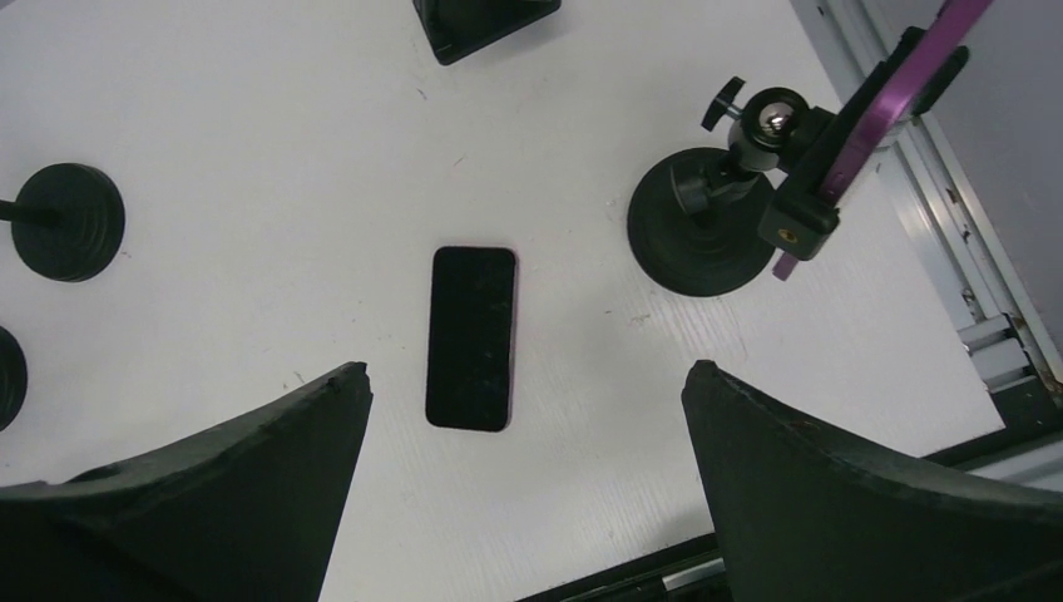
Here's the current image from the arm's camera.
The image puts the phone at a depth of 434 mm.
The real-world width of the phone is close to 68 mm.
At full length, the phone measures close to 145 mm.
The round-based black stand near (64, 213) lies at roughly 501 mm from the camera.
